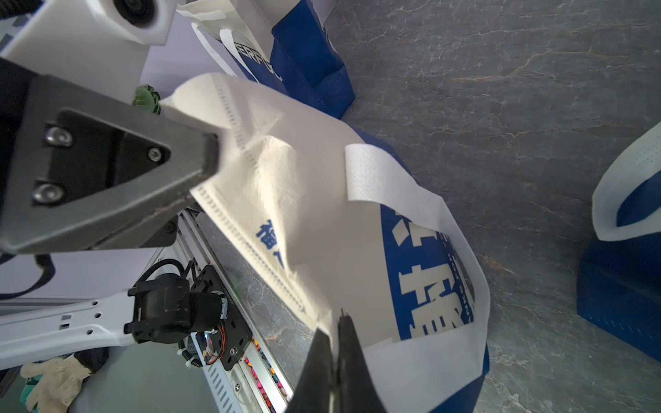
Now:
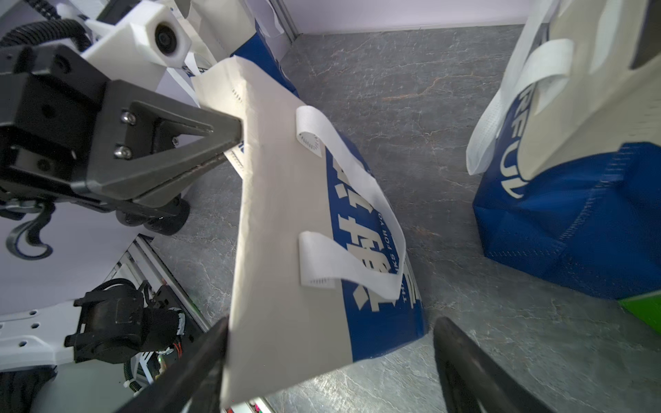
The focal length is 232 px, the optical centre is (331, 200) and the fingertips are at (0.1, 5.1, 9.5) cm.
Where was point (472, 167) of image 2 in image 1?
[601, 225]
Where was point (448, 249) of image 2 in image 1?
[525, 294]
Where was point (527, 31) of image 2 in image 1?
out of view
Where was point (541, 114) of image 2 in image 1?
out of view
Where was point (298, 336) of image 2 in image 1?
out of view
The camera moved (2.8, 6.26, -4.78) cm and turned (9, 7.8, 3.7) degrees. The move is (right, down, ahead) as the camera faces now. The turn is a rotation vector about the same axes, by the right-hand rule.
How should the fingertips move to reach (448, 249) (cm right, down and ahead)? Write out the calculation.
Same point in image 1: (525, 294)
Lens distortion: small
Without the rotation = (525, 294) rotated by (-9, -7.8, -3.7) degrees = (494, 315)
Parallax in y = 315 − 249 = 66 px
Pixels from centre = 315 − 200 = 115 px
Depth = (focal length × move down − pixels from centre × move ahead) / parallax = (232 × 6.26 − 115 × (-4.78)) / 66 = (1452.32 − (-549.7)) / 66 = 2002.02 / 66 = 30.3 cm
Right of the camera ≈ 15.2 cm
Down from the camera ≈ 6.0 cm
Offset = (right, down, depth) − fingertips = (15.2, 6.0, 30.3) − (0.1, 5.1, 9.5) = (15.1, 0.9, 20.8) cm
Would closing now pinch that exact spot? no
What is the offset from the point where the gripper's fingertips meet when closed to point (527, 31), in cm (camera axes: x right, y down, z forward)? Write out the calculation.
Same point in image 1: out of view, so can't triangulate
Depth by eye ≈ 18.7 cm
Right of the camera ≈ 15.8 cm
Down from the camera ≈ -12.8 cm
Offset = (right, down, depth) − fingertips = (15.8, -12.8, 18.7) − (0.1, 5.1, 9.5) = (15.7, -17.9, 9.2) cm
Would closing now pinch that exact spot? no
